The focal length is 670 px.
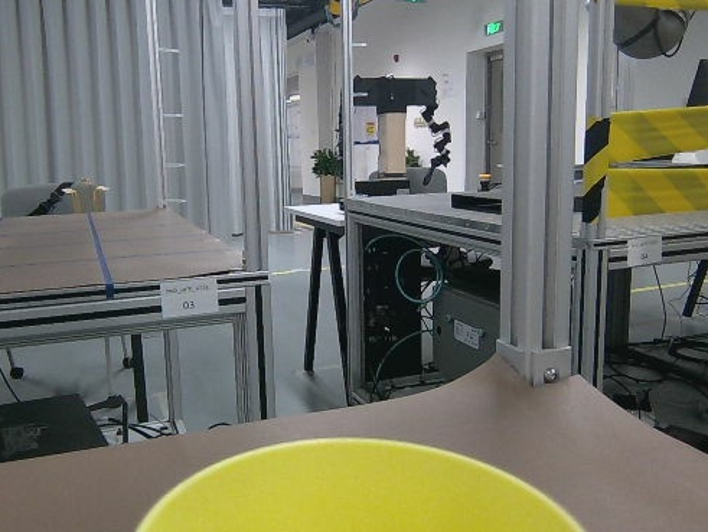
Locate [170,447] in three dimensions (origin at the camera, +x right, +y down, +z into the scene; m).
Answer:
(-0.097, 0.097, 0.352)

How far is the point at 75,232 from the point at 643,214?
124.1cm

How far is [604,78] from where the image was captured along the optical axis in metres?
1.202

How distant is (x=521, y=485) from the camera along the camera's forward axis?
5.94 inches

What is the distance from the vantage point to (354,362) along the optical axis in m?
2.499

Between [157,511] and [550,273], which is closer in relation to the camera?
[157,511]

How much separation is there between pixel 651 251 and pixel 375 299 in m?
1.314

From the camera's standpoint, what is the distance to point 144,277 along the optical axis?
97.6 cm

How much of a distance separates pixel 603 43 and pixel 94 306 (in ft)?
3.131

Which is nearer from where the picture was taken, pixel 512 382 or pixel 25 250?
pixel 512 382

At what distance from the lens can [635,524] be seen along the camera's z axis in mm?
281

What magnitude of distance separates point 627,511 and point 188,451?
21.0cm

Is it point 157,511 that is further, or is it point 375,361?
point 375,361

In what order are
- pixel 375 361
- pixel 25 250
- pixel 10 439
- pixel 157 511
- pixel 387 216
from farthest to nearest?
pixel 375 361 > pixel 387 216 > pixel 10 439 > pixel 25 250 > pixel 157 511

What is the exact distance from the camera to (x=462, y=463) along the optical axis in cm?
16.0

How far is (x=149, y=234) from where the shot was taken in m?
1.493

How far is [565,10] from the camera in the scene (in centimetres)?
37.6

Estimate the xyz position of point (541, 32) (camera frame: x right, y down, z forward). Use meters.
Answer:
(0.103, -0.129, 0.374)

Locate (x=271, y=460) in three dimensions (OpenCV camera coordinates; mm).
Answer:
(-19, 45, 155)

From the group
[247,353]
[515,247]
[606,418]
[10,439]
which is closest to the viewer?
[606,418]

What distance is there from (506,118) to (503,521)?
294mm

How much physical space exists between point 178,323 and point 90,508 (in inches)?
27.39

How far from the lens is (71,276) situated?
39.51 inches
